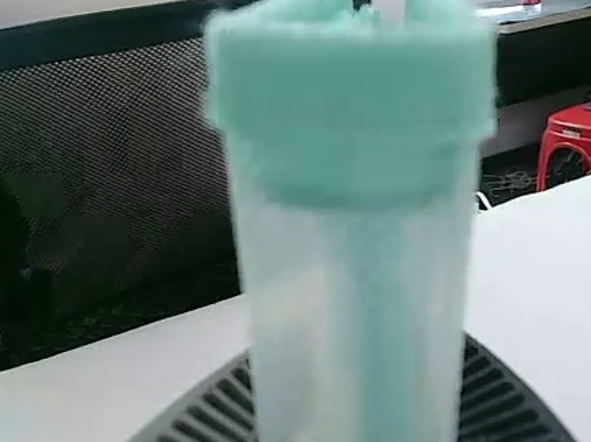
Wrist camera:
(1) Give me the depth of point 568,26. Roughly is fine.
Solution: 91 in
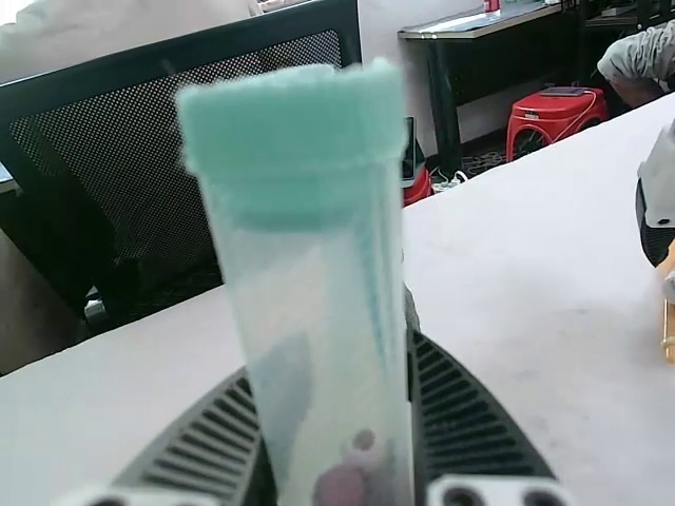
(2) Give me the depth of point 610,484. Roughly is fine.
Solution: 8 in
